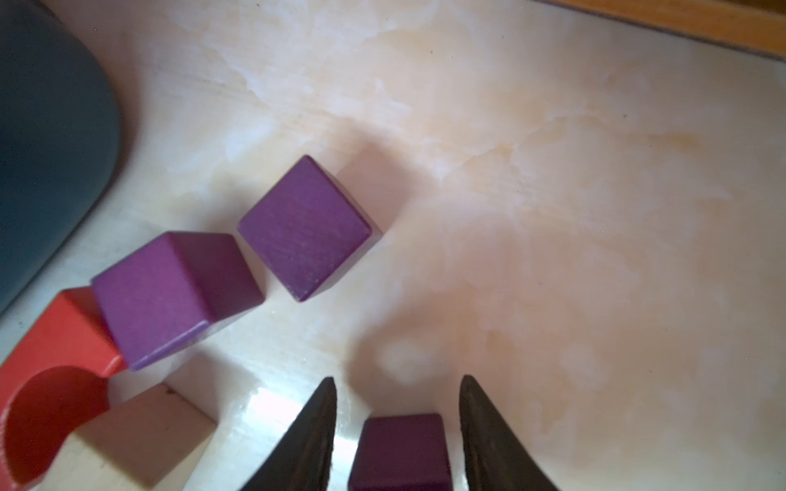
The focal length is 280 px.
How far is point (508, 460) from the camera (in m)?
0.063
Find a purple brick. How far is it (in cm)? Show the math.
Position in the image: (307, 229)
Endpoints: (269, 268), (346, 192)
Size in the image = √((346 − 269)² + (268 − 192)²) = 108 px
Actual size ≈ 3.0 cm
Depth = focal length × actual size ÷ size in the image = 280 × 3.0 ÷ 108 = 7.8 cm
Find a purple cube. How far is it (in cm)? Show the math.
Position in the image: (181, 287)
Endpoints: (150, 241), (199, 339)
Size in the image = √((199 − 150)² + (339 − 241)²) = 110 px
Actual size ≈ 3.0 cm
Depth = focal length × actual size ÷ size in the image = 280 × 3.0 ÷ 110 = 7.6 cm
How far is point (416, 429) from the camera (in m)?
0.096
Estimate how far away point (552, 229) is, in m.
0.104
